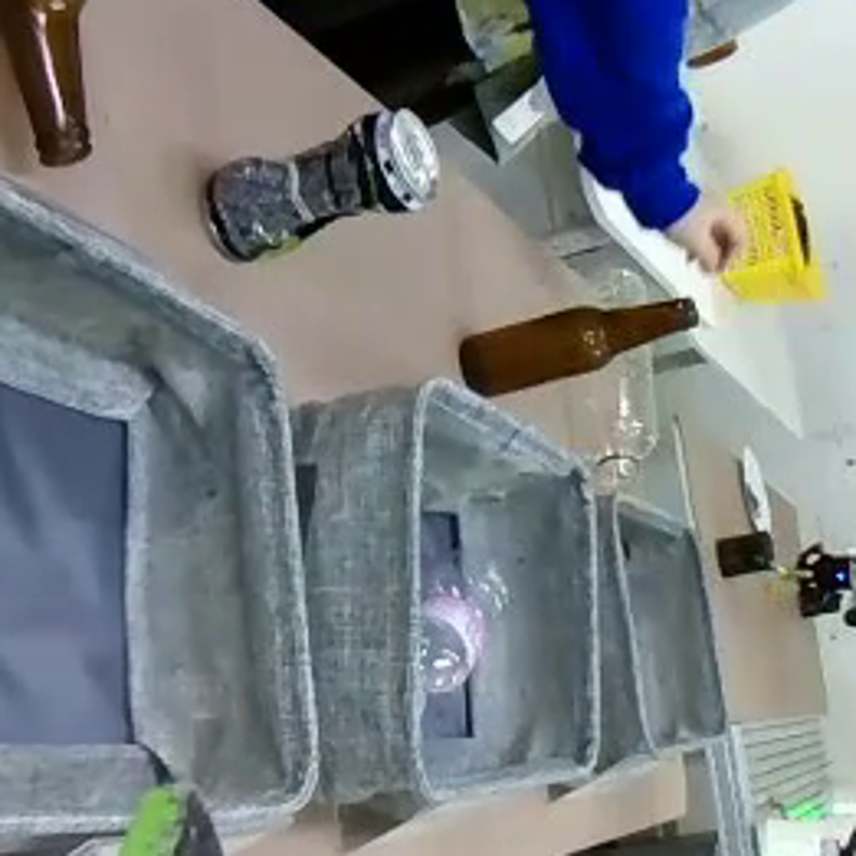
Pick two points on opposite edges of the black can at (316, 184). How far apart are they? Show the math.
Actual size ≈ 13.6 cm
Opposite edges: (206, 219), (435, 148)
Size in the image = √((435 - 206)² + (219 - 148)²) = 240 px
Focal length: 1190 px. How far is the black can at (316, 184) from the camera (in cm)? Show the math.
Depth = focal length · actual size / size in the image = 1190 · 13.6 / 240 = 67.4 cm
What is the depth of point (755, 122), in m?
2.697
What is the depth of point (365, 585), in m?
0.582
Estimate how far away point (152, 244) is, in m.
0.608
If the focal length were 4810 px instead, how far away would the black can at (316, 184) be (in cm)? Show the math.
Depth = focal length · actual size / size in the image = 4810 · 13.6 / 240 = 272.6 cm
